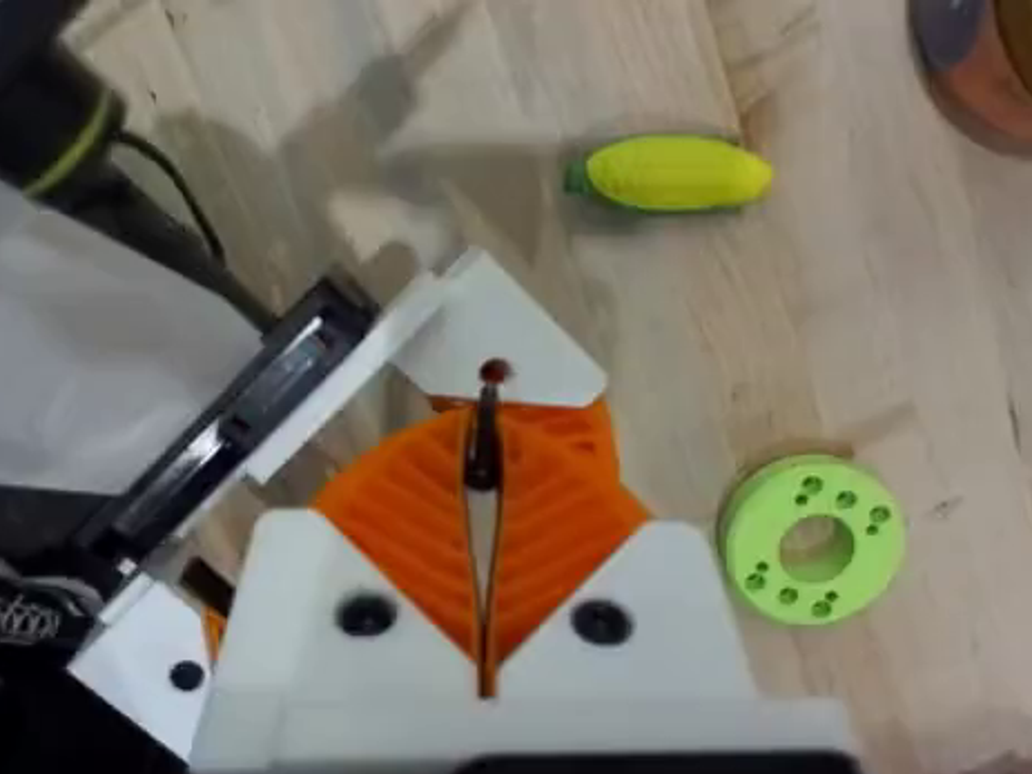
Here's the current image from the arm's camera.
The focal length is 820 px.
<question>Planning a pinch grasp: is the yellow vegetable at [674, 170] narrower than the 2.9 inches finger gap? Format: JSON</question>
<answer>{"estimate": true}</answer>
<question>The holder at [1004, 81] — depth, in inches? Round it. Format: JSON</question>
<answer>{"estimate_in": 12}</answer>
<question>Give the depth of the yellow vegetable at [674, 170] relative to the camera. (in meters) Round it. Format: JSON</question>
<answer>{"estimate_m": 0.34}</answer>
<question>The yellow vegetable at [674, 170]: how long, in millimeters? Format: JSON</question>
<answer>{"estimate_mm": 90}</answer>
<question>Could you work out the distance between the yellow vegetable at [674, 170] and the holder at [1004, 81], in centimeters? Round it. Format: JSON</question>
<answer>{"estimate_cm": 12}</answer>
